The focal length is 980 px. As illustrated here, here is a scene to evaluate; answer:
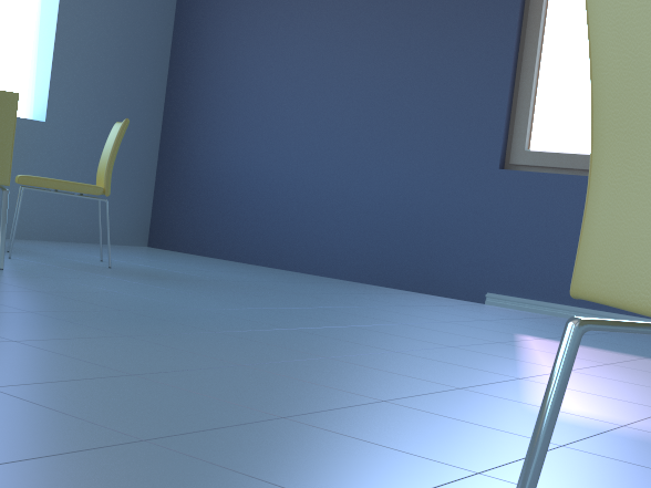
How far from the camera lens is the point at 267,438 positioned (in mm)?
1606

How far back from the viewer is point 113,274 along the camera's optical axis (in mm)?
4200

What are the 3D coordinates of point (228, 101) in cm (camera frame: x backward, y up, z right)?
(-625, 91, -62)

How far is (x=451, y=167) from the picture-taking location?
534 centimetres

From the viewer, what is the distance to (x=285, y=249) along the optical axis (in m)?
5.95

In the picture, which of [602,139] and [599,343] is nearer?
[602,139]

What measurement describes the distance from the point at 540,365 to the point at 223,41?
12.9 feet

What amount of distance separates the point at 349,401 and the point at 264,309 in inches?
62.4

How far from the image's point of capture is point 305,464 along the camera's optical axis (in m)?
1.48

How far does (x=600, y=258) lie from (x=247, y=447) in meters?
0.88

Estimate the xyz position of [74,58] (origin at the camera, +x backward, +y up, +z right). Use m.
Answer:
(-5.90, 1.13, -1.53)

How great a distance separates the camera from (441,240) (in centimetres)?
535

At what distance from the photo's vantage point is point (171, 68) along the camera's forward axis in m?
6.55

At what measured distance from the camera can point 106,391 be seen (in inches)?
71.3

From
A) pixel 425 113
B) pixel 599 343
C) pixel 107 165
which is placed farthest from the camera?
pixel 425 113

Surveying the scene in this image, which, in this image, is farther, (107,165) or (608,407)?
(107,165)

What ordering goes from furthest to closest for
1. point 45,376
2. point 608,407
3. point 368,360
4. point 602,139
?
point 368,360 → point 608,407 → point 45,376 → point 602,139

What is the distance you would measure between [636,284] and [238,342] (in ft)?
6.63

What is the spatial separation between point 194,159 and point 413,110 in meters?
1.64

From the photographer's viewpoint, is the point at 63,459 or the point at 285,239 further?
the point at 285,239

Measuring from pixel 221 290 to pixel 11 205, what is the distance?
6.95 ft

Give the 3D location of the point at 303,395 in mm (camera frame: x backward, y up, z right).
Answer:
(-2019, -311, -45)

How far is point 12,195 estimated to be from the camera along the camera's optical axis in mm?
5647
